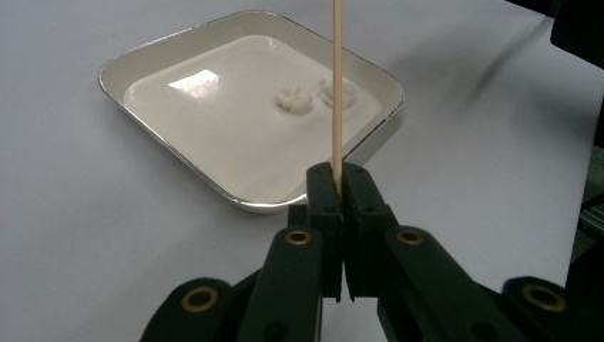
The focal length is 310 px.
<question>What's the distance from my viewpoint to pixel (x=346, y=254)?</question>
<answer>~0.081 m.</answer>
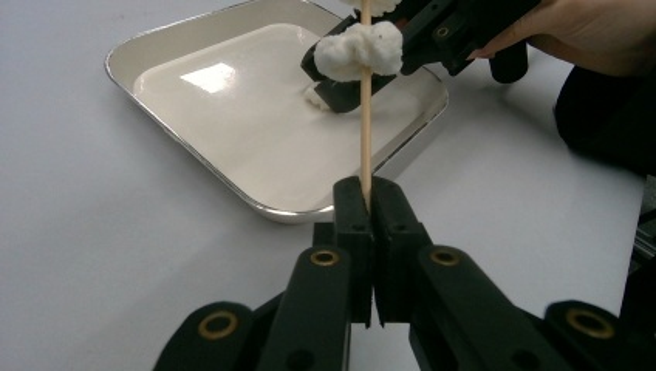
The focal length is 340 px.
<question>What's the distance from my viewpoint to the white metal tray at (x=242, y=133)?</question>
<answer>~0.177 m.</answer>
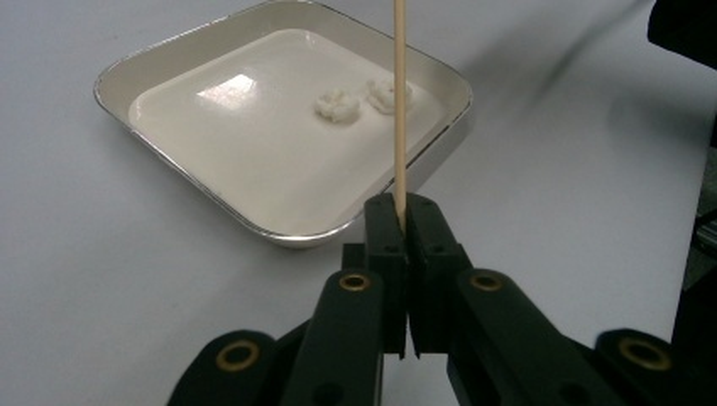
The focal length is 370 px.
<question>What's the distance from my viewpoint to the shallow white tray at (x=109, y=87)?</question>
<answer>~0.177 m.</answer>
